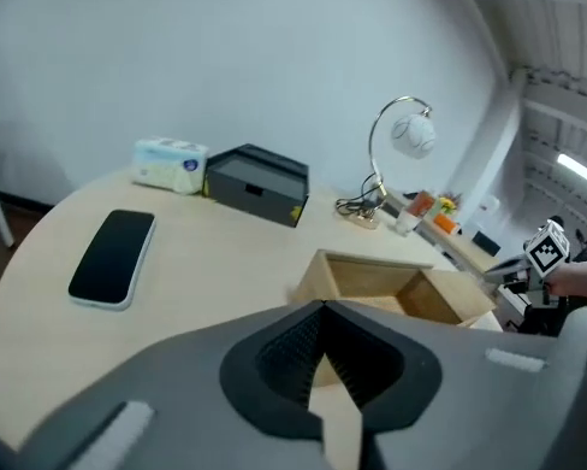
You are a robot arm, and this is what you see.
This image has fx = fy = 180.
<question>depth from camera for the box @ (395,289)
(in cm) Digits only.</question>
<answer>28.1</answer>
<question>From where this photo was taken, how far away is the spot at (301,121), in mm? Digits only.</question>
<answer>886</answer>
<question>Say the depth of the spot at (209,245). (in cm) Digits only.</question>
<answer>27.7</answer>
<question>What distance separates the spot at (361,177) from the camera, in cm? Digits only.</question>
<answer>120.1</answer>
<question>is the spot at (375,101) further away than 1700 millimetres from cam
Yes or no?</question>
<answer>No</answer>
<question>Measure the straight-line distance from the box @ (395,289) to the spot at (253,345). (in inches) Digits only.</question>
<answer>11.5</answer>
